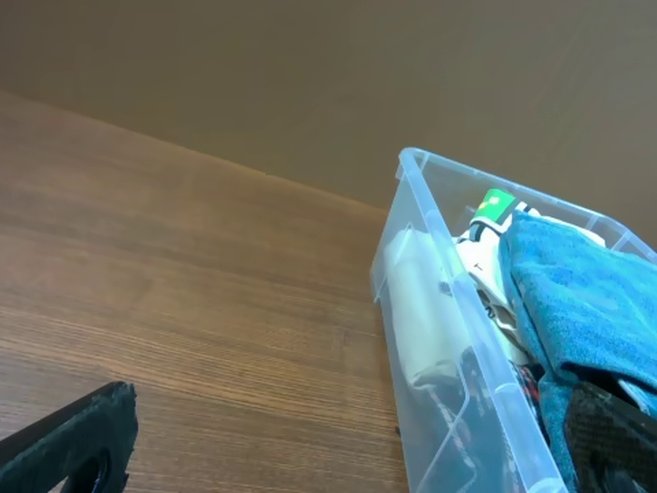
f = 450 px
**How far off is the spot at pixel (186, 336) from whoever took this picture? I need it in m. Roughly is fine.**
Looks like 0.33 meters.

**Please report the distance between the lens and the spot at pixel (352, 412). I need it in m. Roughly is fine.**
Looks like 0.32 meters.

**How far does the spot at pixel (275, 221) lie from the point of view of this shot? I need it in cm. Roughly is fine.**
Depth: 51 centimeters.

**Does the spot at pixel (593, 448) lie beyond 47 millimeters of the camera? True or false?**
true

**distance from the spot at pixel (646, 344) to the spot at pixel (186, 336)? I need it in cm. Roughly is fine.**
30 centimeters or so.

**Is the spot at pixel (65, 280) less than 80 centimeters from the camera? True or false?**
true

